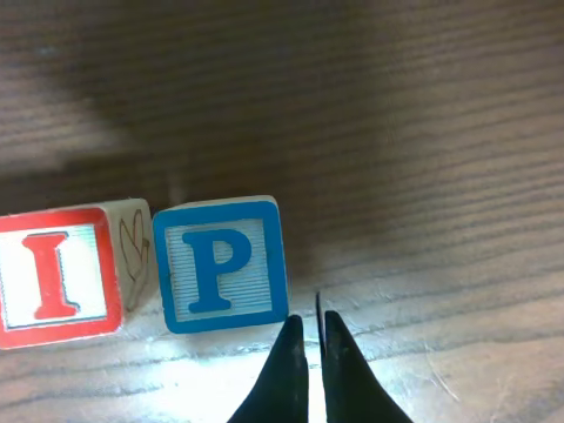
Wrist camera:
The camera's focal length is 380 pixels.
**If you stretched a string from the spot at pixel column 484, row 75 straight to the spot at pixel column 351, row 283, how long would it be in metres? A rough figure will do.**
about 0.08 m

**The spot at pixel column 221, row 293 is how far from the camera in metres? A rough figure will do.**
about 0.09 m

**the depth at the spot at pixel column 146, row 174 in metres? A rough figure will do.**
about 0.12 m

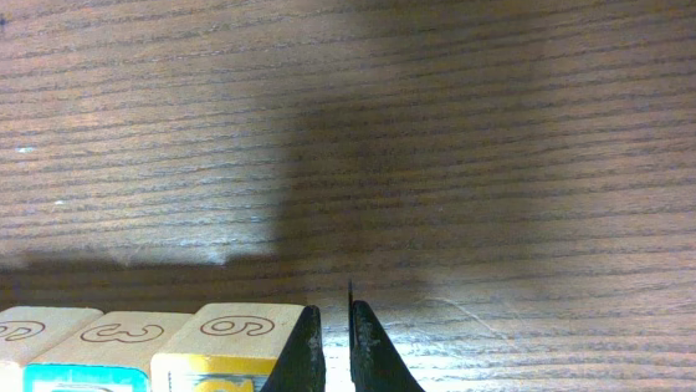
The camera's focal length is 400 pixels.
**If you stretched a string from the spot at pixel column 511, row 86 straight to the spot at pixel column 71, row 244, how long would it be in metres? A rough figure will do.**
about 0.13 m

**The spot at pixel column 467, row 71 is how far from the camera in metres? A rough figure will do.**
about 0.10 m

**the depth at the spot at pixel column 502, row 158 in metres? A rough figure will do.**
about 0.11 m

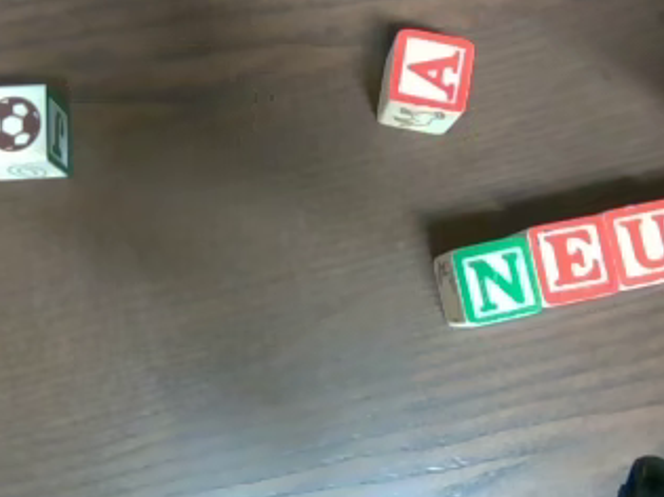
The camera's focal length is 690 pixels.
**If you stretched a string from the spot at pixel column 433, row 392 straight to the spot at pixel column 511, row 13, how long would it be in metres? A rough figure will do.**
about 0.17 m

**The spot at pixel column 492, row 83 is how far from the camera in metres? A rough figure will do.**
about 0.30 m

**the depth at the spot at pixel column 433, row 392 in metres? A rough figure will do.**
about 0.28 m

